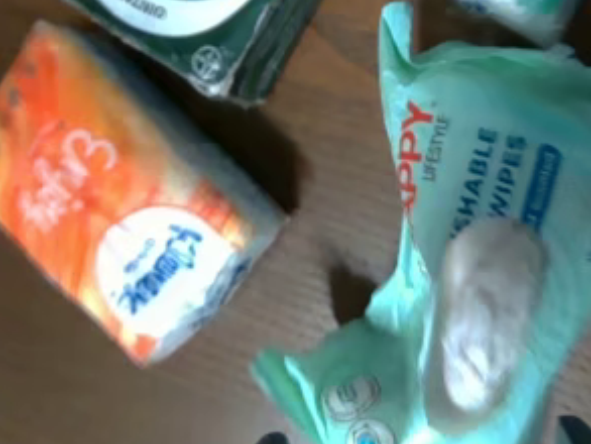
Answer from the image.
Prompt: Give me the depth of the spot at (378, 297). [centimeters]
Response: That's 16.1 centimeters.

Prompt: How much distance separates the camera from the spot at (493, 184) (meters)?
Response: That's 0.123 meters.

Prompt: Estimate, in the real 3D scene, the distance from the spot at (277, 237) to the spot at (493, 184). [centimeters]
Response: roughly 7.5 centimeters

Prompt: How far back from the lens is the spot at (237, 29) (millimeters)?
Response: Approximately 155 millimeters.

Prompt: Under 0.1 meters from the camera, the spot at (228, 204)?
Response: no

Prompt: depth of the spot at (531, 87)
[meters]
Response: The spot at (531, 87) sits about 0.127 meters away.

